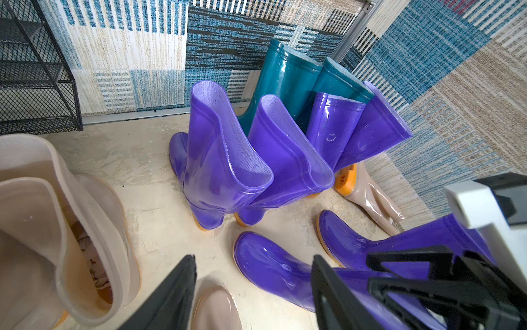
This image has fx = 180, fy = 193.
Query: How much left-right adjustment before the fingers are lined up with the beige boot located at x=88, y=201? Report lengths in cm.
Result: Something like 13.4 centimetres left.
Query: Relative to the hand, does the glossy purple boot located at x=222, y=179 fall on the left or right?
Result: Left.
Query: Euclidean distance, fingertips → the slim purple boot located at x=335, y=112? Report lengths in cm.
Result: Close to 42.3 centimetres.
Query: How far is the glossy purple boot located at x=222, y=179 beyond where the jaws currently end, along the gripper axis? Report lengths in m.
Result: About 0.123 metres, forward only.
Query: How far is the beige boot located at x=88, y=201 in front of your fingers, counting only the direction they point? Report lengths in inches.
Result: 2.2 inches in the pointing direction.
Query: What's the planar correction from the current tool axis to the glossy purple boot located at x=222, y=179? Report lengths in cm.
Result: Move 3.8 centimetres left and 3.0 centimetres down.
